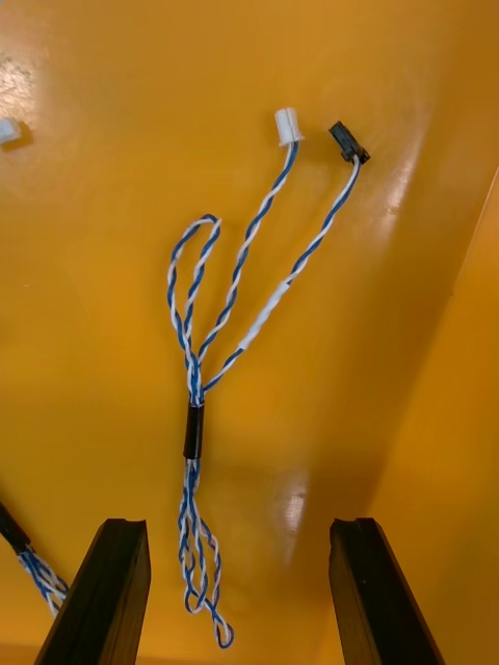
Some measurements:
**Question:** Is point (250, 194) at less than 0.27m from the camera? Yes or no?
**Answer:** Yes

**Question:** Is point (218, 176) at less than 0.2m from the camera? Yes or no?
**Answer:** Yes

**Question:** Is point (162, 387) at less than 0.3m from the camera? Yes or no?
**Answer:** Yes

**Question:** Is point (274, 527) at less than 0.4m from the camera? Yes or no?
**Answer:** Yes

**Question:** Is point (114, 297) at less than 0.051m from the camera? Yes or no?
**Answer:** No

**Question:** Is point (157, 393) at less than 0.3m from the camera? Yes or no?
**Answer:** Yes

